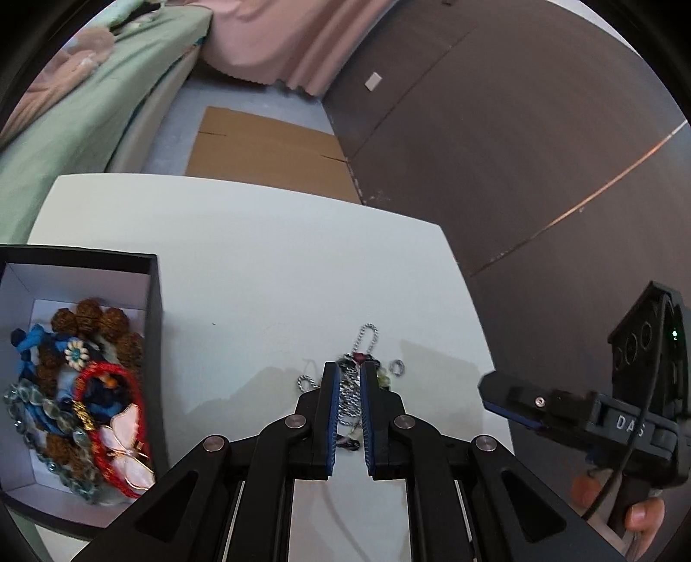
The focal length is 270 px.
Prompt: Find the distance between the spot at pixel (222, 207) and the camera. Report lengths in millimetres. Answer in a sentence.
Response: The estimated depth of the spot at pixel (222, 207) from the camera is 177 mm.

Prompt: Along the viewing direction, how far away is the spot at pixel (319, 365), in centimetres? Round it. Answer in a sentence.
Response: Along the camera's viewing axis, the spot at pixel (319, 365) is 17 cm out.

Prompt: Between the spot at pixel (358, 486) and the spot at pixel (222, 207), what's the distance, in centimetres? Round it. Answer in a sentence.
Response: The 3D distance between the spot at pixel (358, 486) and the spot at pixel (222, 207) comes to 22 cm.

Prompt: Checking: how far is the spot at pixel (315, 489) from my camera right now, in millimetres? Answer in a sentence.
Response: From the viewpoint of this photo, the spot at pixel (315, 489) is 131 mm away.

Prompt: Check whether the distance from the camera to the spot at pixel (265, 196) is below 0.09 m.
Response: no

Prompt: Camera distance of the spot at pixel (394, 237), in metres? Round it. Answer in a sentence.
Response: The distance between the lens and the spot at pixel (394, 237) is 0.27 m.

